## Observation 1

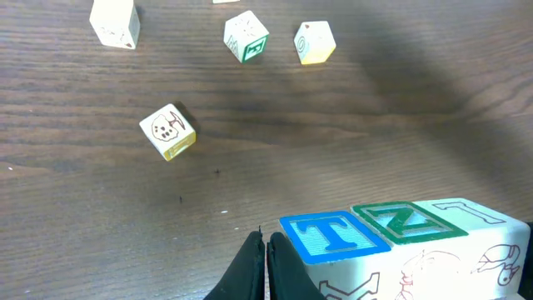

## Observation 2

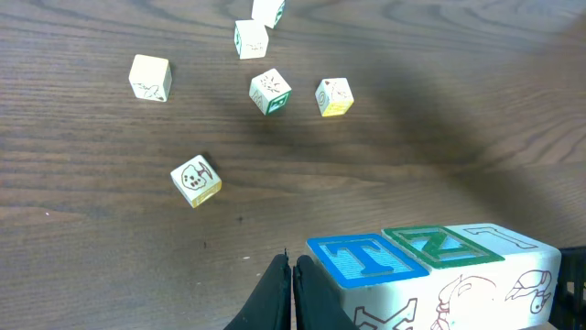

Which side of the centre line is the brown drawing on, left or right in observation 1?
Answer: Right
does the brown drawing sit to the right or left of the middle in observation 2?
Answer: Right
